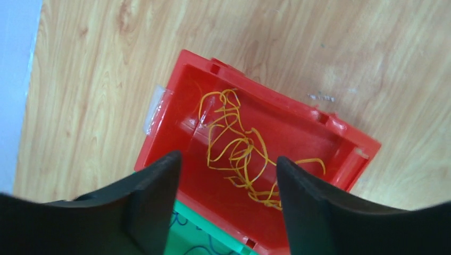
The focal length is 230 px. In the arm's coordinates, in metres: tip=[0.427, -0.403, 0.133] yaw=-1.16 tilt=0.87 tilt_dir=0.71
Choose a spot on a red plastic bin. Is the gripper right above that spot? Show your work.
Red plastic bin: pixel (304, 133)
Where the gripper would land: (262, 142)
Offset right in the picture ≈ 0.042 m
Offset up in the picture ≈ 0.012 m
Picture right, in the arm's axes = (cos(yaw), sin(yaw)) = (cos(-1.16), sin(-1.16)) = (0.399, -0.917)
Picture up, in the arm's axes = (-sin(yaw), cos(yaw)) = (0.917, 0.399)
Move = offset right · picture right + offset up · picture up = 0.042 · (0.399, -0.917) + 0.012 · (0.917, 0.399) = (0.028, -0.034) m
Target = tip + move = (0.427, -0.403) + (0.028, -0.034) = (0.455, -0.437) m
Distance to move = √(0.028² + (-0.034)²) = 0.044 m
Lined up (within 0.02 m)? 0.044 ≥ 0.02, so no
